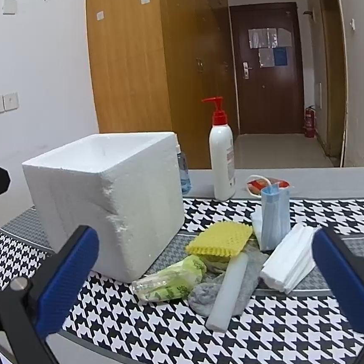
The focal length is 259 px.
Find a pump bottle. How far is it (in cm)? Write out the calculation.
Pixel: (222, 157)
Endpoints: (215, 97), (228, 198)
Size in pixels = sqrt((228 - 215)^2 + (198 - 97)^2) = 102 px
Physical size ≈ 19.8 cm
Depth = focal length * physical size / size in pixels = 259 * 19.8 / 102 = 50.3 cm
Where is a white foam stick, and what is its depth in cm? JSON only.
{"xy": [229, 290], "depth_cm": 25.9}
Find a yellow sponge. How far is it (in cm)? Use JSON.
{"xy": [220, 239], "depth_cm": 33.8}
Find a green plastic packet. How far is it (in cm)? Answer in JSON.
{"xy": [171, 280], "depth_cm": 26.7}
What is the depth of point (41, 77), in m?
1.229
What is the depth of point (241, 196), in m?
0.517
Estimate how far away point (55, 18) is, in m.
1.248
